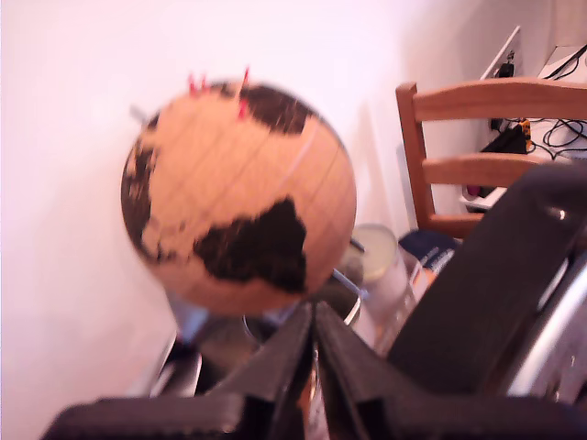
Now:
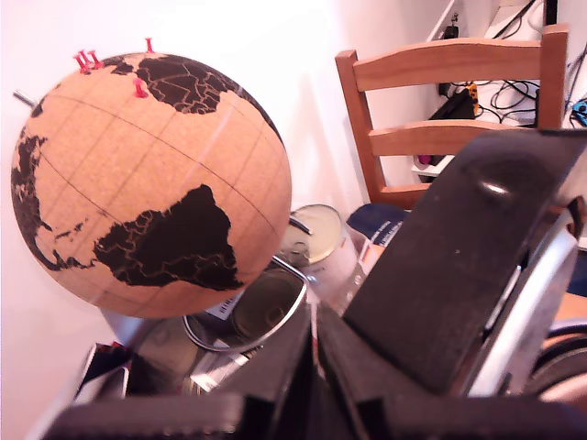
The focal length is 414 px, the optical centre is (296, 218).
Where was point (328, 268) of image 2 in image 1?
[380, 285]
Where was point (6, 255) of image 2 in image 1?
[101, 248]
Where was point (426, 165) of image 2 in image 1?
[475, 196]
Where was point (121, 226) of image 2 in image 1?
[218, 227]
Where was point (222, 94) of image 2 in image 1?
[306, 120]
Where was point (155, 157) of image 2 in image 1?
[251, 170]
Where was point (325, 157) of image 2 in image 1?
[377, 182]
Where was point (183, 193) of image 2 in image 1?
[271, 203]
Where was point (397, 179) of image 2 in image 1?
[445, 208]
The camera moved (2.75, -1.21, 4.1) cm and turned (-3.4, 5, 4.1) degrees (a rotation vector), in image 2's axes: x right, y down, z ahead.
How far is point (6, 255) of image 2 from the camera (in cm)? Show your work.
Same point in image 1: (101, 248)
Lens distortion: small
With the camera's turn undone = (101, 248) rotated by (3.4, -5, -4.1) degrees = (58, 240)
Disparity in x = 58 - 6 = 52 px
Pixels from centre = 58 - 296 = -238 px
Depth = (focal length · move right - pixels from centre · move ahead) / disparity = (414 · 2.75 - (-238) · 4.1) / 52 = (1138.5 - (-975.8)) / 52 = 2114.3 / 52 = 40.7 cm
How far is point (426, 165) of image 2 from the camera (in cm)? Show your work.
Same point in image 1: (475, 196)
Lens distortion: small
With the camera's turn undone = (475, 196) rotated by (3.4, -5, -4.1) degrees = (432, 161)
Disparity in x = 432 - 426 = 6 px, too small to triangulate
Depth ≈ 111.9 cm
